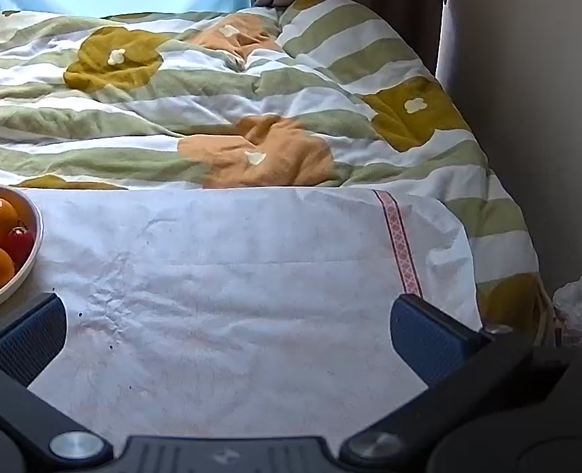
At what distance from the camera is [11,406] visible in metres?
0.06

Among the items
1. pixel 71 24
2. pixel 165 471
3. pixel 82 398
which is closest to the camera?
pixel 165 471

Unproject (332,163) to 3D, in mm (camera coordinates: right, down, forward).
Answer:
(76, -131, 919)

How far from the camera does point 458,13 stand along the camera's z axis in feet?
4.51

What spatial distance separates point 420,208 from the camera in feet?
1.86

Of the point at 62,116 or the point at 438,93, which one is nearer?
the point at 62,116

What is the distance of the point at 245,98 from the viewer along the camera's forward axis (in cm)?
102.4

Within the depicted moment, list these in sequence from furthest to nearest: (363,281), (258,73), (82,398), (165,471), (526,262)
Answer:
(258,73) > (526,262) > (363,281) > (82,398) > (165,471)

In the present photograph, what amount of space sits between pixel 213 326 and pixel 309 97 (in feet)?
2.26

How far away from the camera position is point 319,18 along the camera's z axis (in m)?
1.25

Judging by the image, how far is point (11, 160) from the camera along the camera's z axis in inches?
35.48

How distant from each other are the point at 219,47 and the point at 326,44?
0.892ft

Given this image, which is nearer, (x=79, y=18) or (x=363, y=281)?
(x=363, y=281)

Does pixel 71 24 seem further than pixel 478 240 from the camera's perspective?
Yes

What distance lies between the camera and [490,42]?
1.23 metres

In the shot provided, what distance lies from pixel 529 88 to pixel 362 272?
83.5 cm

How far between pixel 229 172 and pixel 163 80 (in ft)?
1.01

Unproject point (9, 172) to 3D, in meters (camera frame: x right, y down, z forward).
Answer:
(-0.545, -0.116, 0.878)

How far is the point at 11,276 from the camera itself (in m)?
0.44

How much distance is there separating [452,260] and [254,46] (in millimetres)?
950

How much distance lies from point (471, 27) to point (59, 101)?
1124 mm

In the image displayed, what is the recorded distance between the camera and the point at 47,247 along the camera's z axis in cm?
50.6

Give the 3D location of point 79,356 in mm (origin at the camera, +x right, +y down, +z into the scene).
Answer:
(-186, 112, 420)
